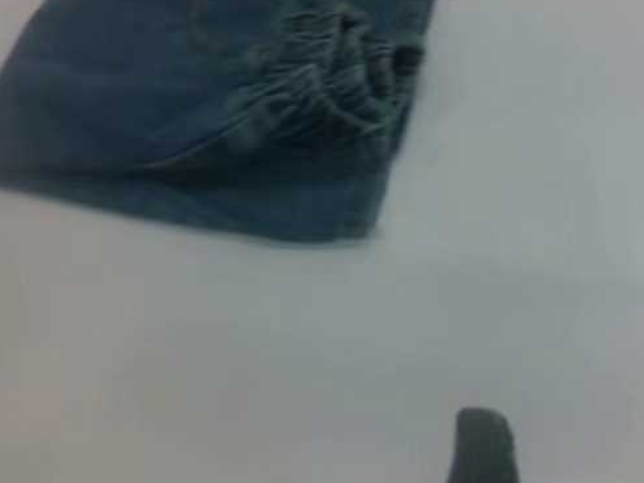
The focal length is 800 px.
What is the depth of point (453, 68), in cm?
56.7
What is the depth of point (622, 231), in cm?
49.3
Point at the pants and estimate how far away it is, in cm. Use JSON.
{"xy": [201, 99], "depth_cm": 48.6}
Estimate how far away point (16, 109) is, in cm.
50.9
